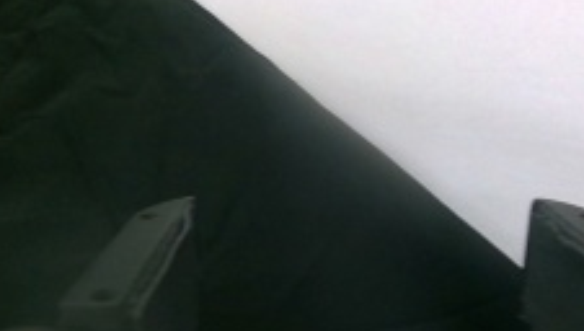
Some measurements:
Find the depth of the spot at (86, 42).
8.3 in
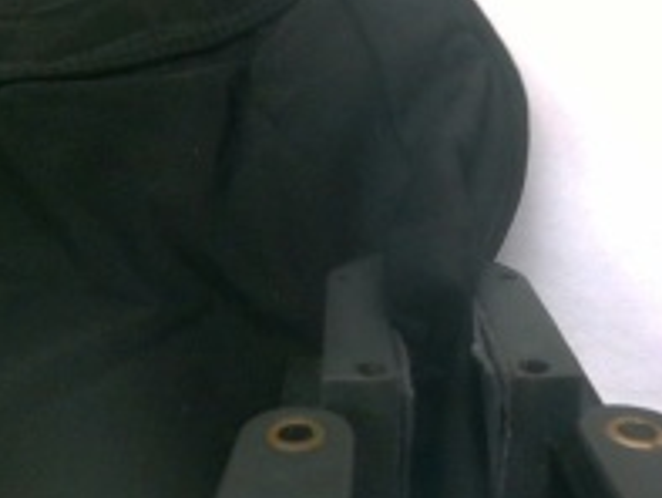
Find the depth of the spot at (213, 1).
6.6 in
